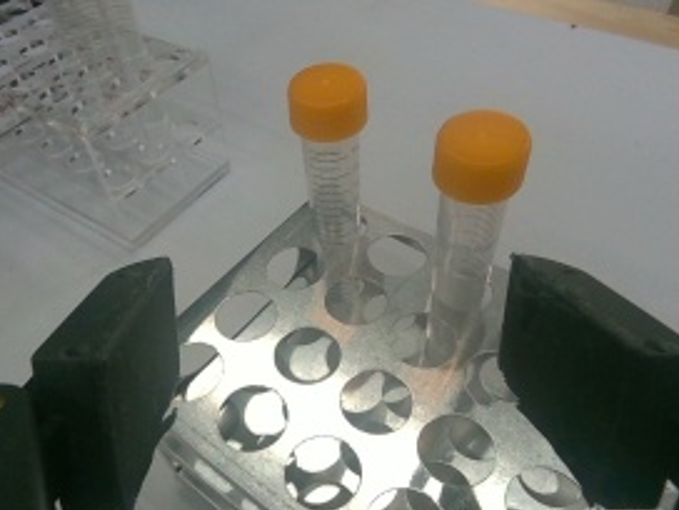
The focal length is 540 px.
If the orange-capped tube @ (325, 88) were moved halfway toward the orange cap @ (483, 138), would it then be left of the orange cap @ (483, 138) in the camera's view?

Yes

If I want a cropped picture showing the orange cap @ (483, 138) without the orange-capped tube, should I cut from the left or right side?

Left

